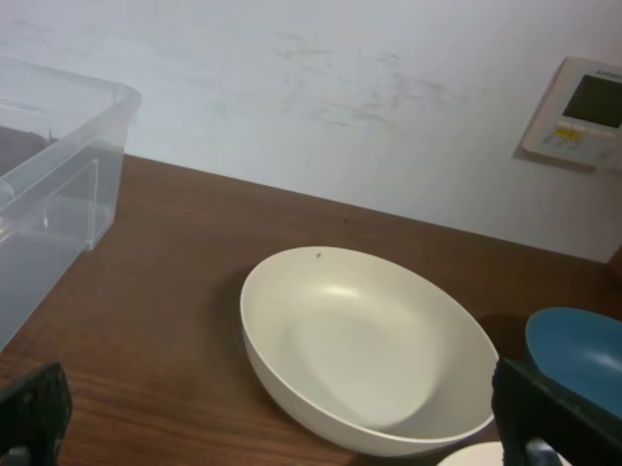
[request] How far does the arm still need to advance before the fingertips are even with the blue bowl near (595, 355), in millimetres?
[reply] 248
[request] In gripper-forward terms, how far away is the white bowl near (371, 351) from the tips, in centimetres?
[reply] 21.7
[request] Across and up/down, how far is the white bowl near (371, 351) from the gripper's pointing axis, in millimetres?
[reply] right: 85, down: 175
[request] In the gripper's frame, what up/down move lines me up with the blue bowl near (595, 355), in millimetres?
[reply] down: 205
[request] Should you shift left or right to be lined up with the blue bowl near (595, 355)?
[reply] right
